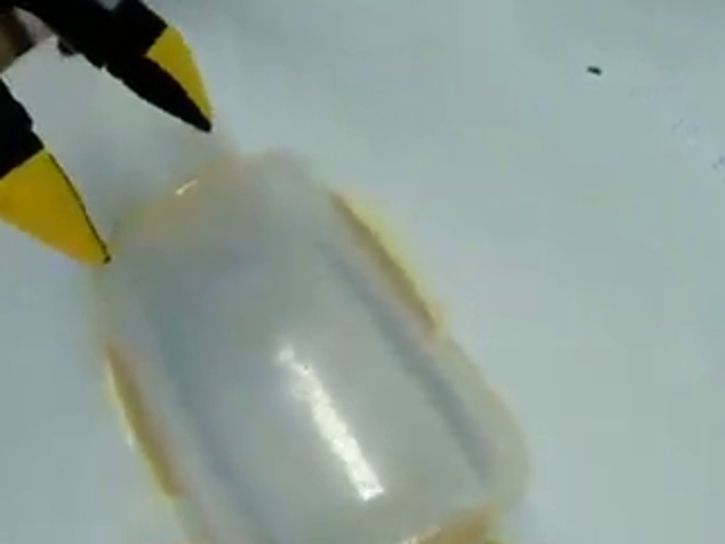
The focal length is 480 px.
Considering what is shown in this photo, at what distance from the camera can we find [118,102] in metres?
0.36

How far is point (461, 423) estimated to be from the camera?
20.9 cm

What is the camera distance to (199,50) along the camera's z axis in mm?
381

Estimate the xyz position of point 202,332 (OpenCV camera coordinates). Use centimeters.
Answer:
(-8.5, 3.1, 24.2)

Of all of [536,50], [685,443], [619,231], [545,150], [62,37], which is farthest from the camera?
[536,50]

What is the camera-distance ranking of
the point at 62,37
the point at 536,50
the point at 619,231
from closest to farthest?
the point at 62,37 < the point at 619,231 < the point at 536,50

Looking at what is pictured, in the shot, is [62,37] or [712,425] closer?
[62,37]

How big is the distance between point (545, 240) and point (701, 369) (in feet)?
0.38

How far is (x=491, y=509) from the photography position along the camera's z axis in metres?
0.19

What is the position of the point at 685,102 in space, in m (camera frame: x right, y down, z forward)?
(0.262, -0.146, 0.309)

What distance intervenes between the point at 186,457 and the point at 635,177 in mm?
312

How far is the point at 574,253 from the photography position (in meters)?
0.25

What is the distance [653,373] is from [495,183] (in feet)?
0.46

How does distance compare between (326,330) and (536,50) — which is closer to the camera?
(326,330)

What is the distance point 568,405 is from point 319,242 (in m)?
0.15

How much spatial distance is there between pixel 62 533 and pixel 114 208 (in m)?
0.21

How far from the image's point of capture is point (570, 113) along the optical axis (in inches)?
11.90

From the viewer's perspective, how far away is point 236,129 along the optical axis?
0.32 metres

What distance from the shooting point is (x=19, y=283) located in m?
0.27

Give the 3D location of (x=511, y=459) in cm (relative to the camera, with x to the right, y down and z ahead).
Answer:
(6.9, 8.4, 19.8)

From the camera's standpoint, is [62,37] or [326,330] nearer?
[62,37]

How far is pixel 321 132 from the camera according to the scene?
307mm

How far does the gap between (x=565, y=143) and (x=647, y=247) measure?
0.09 metres
